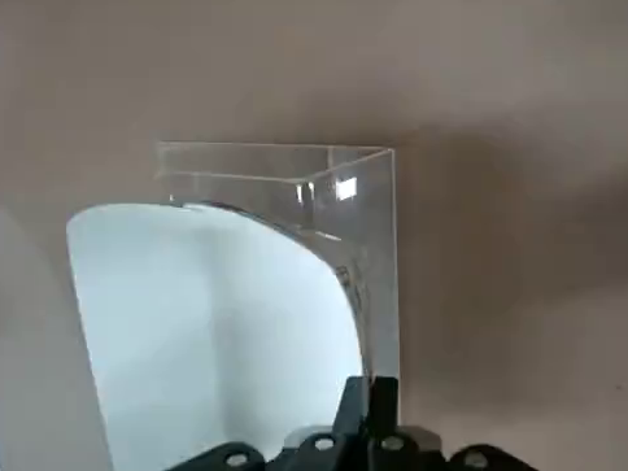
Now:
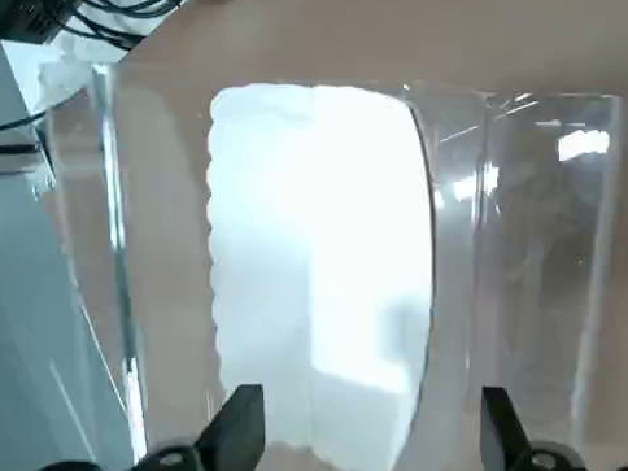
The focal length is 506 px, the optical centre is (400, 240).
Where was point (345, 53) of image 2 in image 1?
[96, 84]
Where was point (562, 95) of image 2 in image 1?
[322, 139]
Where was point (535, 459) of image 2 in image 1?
on the gripper
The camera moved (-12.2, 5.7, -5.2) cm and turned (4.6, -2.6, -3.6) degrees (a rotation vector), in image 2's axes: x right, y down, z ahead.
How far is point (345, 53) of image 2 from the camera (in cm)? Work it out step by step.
In image 1: (96, 84)
Lens distortion: small
Corrected for the turn = (96, 84) rotated by (-4.6, 2.6, 3.6) degrees = (141, 114)
Shift in x = 141 − 345 = -204 px
Pixels from centre = 141 − 400 = -259 px
Depth = (focal length × move right − pixels from centre × move ahead) / shift = (506 × (-12.2) − (-259) × (-5.2)) / (-204) = (-6173.2 − 1346.8) / (-204) = -7520 / (-204) = 36.9 cm
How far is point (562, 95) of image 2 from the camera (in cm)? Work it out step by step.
In image 1: (322, 139)
Lens distortion: small
Corrected for the turn = (322, 139) rotated by (-4.6, 2.6, 3.6) degrees = (351, 177)
Shift in x = 351 − 562 = -211 px
Pixels from centre = 351 − 400 = -49 px
Depth = (focal length × move right − pixels from centre × move ahead) / shift = (506 × (-12.2) − (-49) × (-5.2)) / (-211) = (-6173.2 − 254.8) / (-211) = -6428 / (-211) = 30.5 cm
